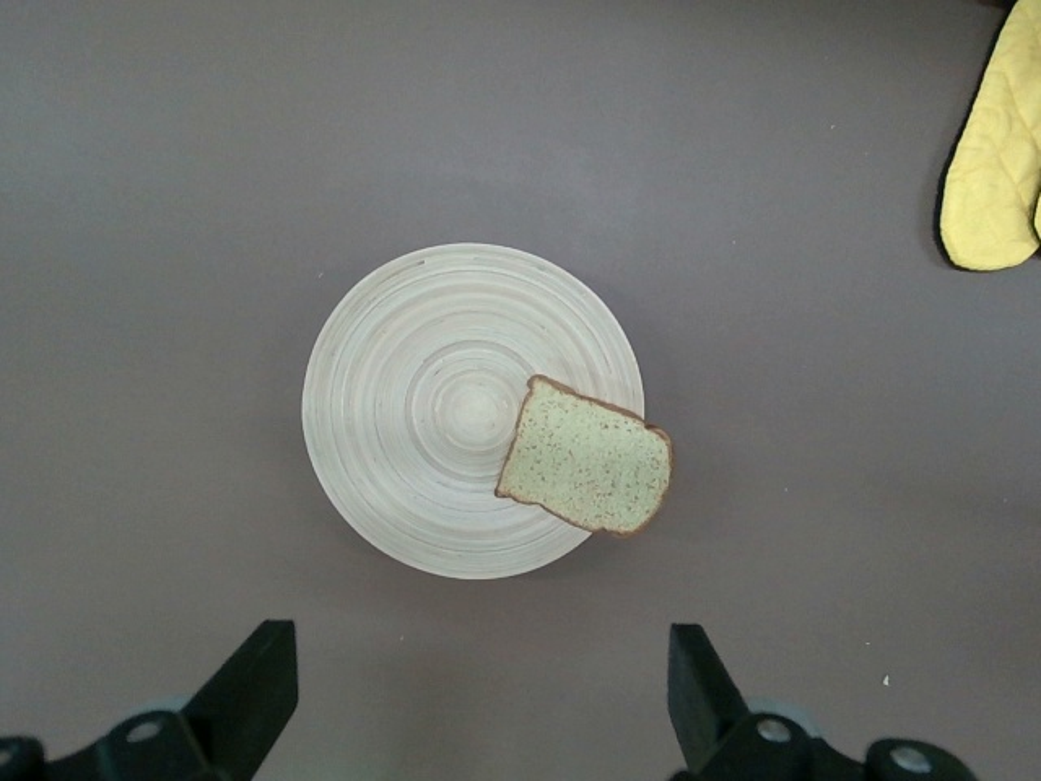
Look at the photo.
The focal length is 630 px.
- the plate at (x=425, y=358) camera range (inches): 22
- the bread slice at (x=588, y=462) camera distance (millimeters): 544
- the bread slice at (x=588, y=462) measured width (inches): 5
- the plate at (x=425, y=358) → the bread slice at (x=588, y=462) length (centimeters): 17
